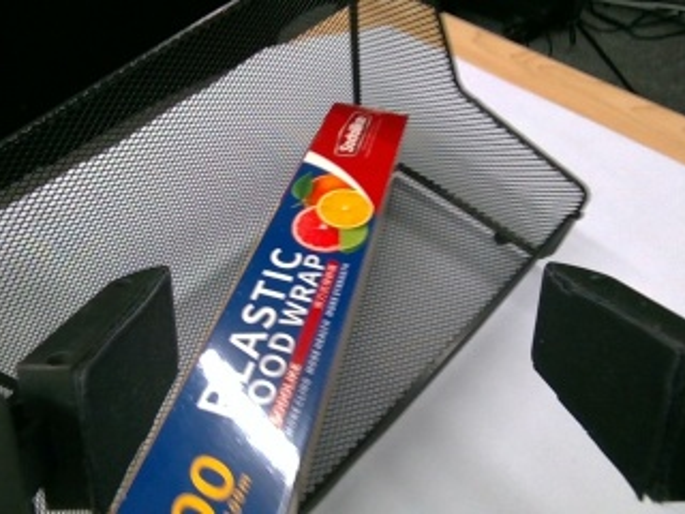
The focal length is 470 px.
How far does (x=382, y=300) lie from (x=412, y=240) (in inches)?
2.08

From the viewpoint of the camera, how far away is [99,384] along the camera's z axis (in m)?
0.064

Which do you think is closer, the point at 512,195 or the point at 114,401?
the point at 114,401

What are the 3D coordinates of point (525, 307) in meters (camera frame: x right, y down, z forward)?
(0.118, 0.032, 0.307)

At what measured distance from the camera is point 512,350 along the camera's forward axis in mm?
292

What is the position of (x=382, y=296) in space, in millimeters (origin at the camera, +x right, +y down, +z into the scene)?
(26, 26, 311)

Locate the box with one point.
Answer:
[300, 311]

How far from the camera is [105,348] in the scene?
0.067 metres

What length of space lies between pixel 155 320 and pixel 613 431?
0.082m

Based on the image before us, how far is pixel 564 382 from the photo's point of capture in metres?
0.092

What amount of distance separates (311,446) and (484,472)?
13.3 centimetres

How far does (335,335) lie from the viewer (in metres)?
0.194

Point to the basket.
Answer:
(129,161)

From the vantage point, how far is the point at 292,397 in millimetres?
175

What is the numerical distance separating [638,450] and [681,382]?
0.59 inches

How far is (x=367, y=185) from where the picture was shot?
261mm

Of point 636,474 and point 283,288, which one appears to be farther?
point 283,288

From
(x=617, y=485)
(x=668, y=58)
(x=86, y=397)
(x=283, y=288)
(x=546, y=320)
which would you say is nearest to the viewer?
(x=86, y=397)

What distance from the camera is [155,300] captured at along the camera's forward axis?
0.277 feet
